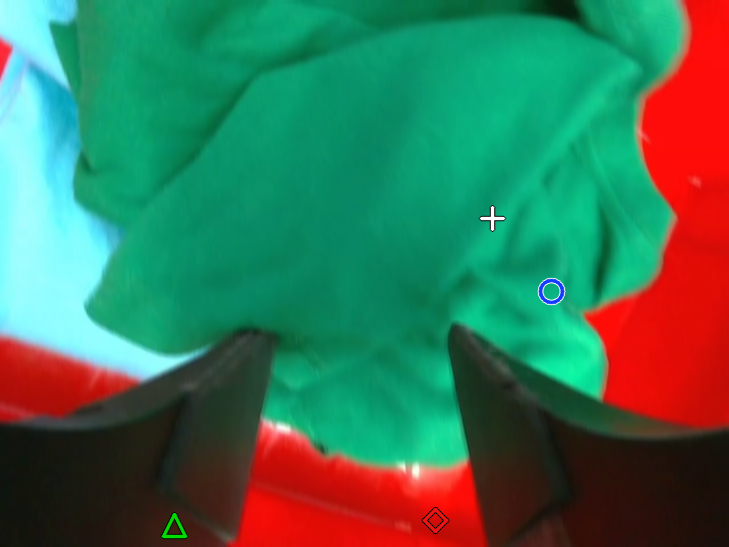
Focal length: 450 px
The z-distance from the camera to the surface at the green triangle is 7.9 centimetres.
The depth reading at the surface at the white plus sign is 13.0 centimetres.
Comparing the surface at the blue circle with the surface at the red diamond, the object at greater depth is the surface at the red diamond.
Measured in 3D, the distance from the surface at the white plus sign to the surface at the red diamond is 18.1 centimetres.
